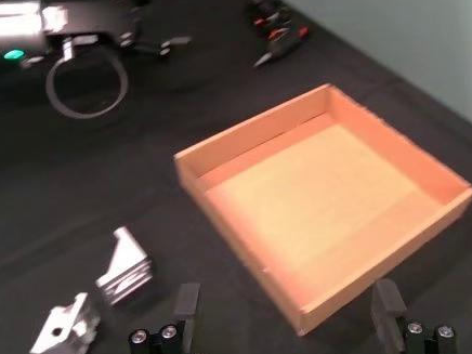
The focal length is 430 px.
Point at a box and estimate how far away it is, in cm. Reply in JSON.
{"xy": [387, 264], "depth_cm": 34.8}
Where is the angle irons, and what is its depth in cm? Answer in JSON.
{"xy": [128, 266], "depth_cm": 33.7}
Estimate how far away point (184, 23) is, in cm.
68.6
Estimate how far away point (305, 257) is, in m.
0.379
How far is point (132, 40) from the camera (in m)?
0.454
